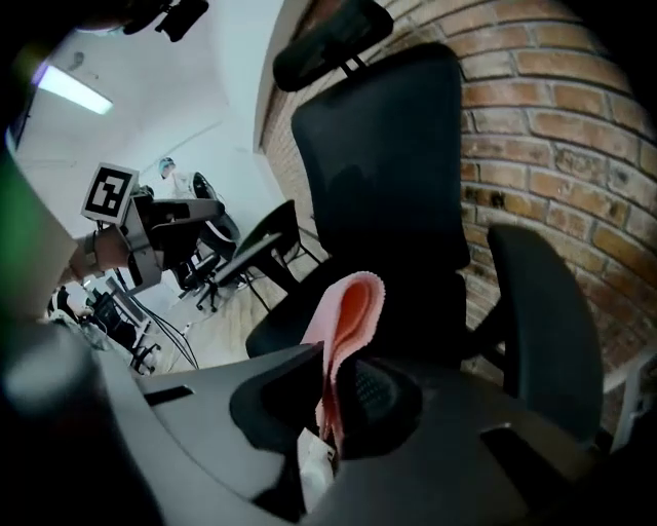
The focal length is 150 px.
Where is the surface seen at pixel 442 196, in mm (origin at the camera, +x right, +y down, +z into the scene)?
(238, -143, 275)

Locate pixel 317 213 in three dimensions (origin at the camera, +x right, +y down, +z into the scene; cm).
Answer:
(-4.9, -17.9, 53.6)

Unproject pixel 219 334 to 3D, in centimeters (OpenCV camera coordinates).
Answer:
(-104.8, 66.3, 119.1)

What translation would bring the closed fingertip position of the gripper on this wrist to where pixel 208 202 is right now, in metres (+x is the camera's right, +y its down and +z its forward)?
(-0.154, -0.132, 0.058)

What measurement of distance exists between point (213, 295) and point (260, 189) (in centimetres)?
174.3

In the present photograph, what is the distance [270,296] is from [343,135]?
1.458 meters

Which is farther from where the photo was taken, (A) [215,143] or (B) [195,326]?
(A) [215,143]

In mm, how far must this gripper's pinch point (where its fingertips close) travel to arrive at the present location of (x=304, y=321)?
334

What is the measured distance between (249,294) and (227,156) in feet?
6.930

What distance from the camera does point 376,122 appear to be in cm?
29.7

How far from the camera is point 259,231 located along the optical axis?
70.5cm

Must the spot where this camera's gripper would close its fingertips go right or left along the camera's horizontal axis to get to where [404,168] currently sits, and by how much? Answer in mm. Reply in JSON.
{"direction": "right", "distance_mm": 177}

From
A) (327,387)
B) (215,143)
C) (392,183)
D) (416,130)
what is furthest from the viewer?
(215,143)

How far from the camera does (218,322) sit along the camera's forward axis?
133.9 cm

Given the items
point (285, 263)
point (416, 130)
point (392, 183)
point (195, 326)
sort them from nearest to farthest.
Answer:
point (416, 130)
point (392, 183)
point (285, 263)
point (195, 326)

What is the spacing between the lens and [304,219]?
199.5 centimetres

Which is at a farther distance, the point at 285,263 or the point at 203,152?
the point at 203,152

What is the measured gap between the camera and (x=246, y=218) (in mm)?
2331

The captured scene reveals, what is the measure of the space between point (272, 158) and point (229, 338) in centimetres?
213.0

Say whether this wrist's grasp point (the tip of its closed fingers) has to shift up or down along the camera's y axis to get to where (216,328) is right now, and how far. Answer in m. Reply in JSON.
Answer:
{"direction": "down", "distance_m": 0.591}

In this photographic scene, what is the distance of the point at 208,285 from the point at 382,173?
7.304 feet

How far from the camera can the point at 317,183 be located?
1.612ft

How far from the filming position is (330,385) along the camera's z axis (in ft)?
0.316

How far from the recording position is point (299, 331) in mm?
393

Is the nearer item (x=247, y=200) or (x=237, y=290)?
(x=237, y=290)

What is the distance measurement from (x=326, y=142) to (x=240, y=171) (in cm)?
238.9

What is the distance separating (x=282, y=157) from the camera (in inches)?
55.56
